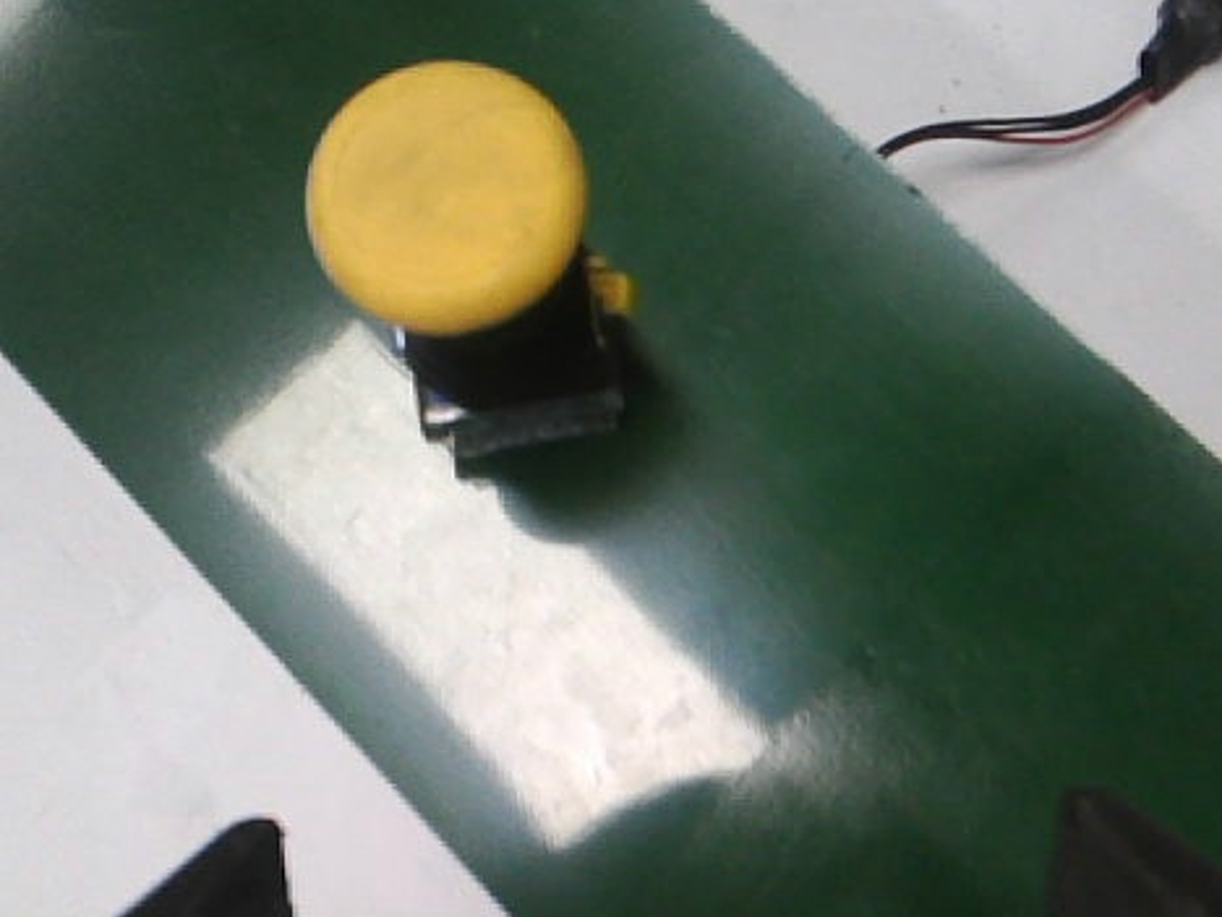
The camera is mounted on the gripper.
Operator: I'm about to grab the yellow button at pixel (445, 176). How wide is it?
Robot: 3.4 centimetres
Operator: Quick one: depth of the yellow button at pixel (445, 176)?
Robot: 15.9 centimetres
